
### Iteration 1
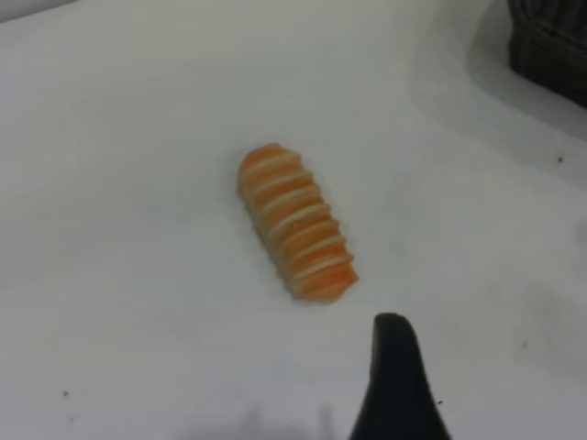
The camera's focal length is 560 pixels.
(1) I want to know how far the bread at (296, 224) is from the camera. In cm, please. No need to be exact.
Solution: 46 cm
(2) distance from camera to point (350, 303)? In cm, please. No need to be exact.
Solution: 48 cm

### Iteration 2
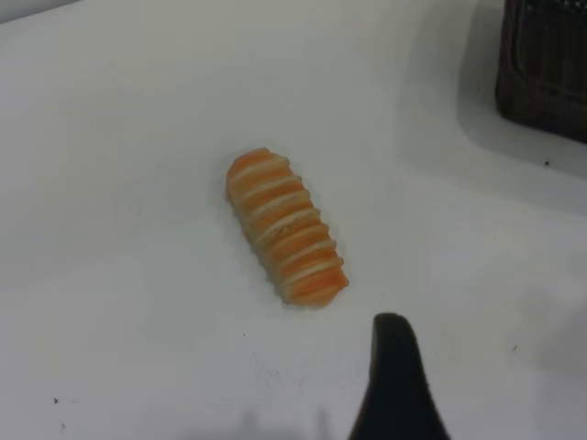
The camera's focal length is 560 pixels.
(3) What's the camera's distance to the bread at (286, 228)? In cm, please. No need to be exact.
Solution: 46 cm

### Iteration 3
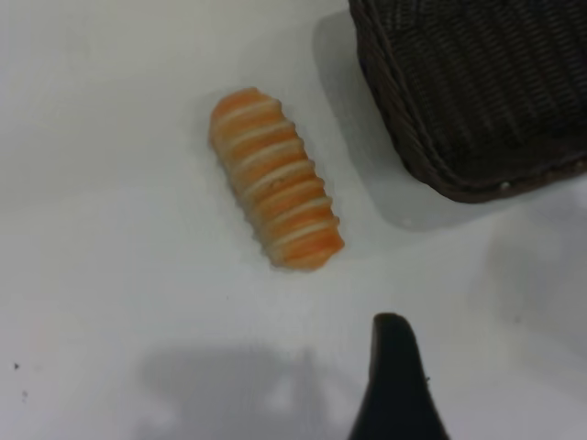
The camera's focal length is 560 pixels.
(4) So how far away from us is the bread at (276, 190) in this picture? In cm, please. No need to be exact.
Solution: 41 cm
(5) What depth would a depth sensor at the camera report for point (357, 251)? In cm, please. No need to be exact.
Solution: 45 cm
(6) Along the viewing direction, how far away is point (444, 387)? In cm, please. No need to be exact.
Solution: 43 cm

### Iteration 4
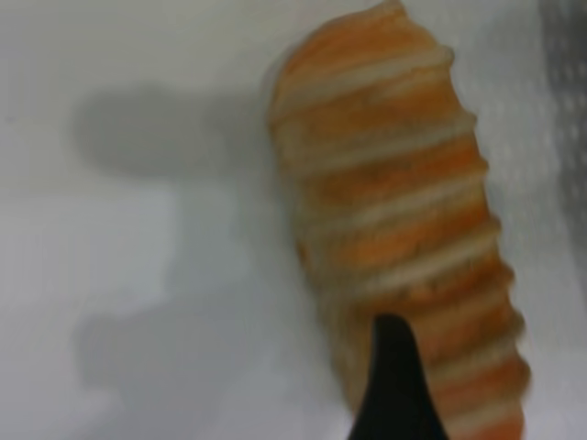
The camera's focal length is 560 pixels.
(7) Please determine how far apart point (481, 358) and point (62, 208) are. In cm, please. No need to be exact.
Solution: 14 cm
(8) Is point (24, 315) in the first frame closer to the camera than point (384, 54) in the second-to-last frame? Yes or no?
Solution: no

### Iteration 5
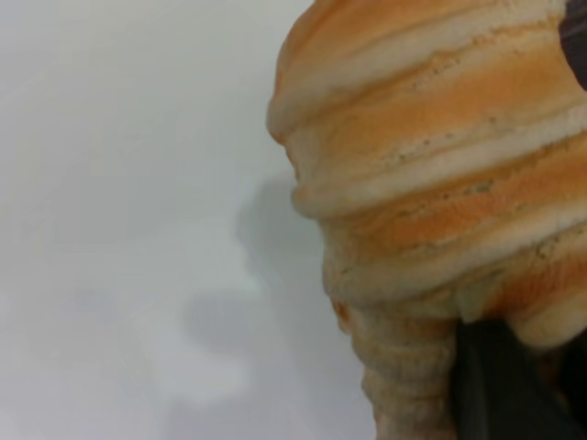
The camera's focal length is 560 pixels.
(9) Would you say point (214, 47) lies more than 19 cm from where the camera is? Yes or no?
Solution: yes
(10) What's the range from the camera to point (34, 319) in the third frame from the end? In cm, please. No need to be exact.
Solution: 41 cm

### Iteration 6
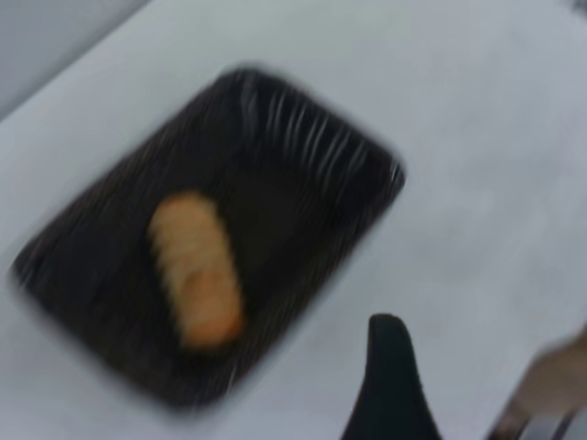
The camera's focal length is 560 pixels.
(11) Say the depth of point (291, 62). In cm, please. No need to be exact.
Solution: 66 cm
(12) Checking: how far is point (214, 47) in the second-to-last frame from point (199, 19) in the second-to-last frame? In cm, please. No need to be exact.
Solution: 2 cm
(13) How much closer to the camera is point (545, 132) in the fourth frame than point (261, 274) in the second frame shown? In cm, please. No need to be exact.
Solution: 27 cm
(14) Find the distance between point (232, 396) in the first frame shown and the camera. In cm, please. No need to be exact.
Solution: 45 cm
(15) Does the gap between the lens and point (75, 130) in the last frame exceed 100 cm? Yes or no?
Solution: no
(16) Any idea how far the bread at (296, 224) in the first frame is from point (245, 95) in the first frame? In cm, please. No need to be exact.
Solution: 16 cm
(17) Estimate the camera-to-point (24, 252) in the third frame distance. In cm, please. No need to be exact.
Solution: 42 cm
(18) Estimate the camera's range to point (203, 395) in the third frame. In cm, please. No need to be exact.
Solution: 41 cm
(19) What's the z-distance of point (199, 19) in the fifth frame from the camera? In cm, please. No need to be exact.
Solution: 34 cm
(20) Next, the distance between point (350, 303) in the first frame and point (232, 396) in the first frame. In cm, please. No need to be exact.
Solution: 12 cm
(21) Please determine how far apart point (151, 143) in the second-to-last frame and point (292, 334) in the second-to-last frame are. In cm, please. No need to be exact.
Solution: 14 cm
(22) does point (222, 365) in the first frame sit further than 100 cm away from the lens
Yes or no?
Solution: no
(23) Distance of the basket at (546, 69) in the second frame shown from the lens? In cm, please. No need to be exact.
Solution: 55 cm
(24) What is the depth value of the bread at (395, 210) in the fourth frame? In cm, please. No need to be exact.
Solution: 16 cm
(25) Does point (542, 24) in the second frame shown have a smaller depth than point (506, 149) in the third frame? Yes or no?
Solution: no
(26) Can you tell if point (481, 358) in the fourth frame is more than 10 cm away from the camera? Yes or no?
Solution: yes
